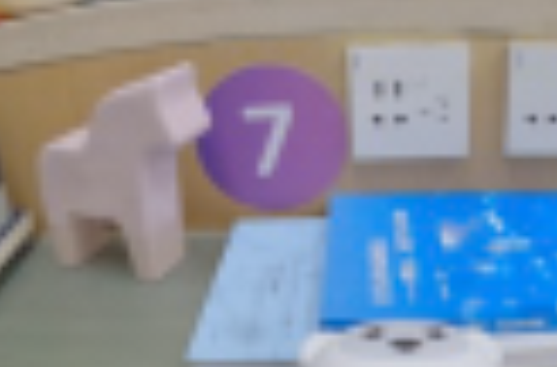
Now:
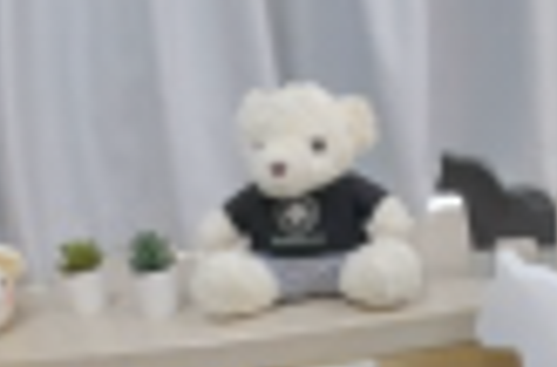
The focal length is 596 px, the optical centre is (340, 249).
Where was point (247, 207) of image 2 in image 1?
out of view
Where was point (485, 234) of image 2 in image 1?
out of view
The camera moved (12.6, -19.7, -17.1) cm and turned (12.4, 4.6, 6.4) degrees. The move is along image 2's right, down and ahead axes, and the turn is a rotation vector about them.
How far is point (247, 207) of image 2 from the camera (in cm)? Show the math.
Same point in image 1: out of view, so can't triangulate
Depth by eye ≈ 66.7 cm
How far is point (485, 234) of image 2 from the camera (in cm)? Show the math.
Same point in image 1: out of view, so can't triangulate
Depth by eye ≈ 67.1 cm
